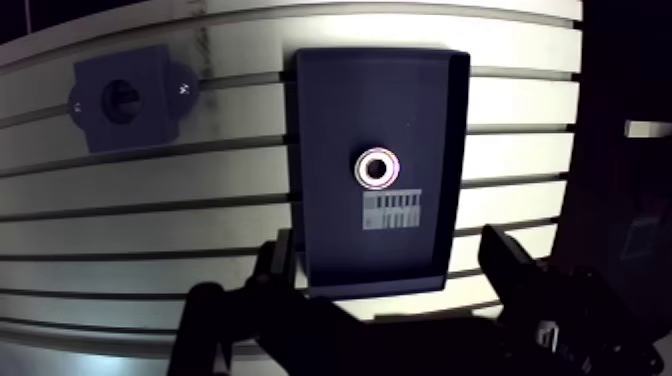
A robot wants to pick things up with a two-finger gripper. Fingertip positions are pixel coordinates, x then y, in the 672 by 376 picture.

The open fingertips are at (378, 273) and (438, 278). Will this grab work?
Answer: No

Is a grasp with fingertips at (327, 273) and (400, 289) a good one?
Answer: No

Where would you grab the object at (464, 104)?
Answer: [[432, 182], [463, 181]]

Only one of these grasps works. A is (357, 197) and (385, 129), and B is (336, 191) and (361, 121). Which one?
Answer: A

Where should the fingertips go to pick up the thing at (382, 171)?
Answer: [[345, 183], [404, 147]]

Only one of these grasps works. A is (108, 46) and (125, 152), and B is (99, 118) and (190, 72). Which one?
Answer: A

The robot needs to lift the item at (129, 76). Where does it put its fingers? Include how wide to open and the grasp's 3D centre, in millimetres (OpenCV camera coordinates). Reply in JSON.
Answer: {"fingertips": [[134, 40], [150, 150]], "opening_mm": 90, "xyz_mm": [-141, -75, 270]}

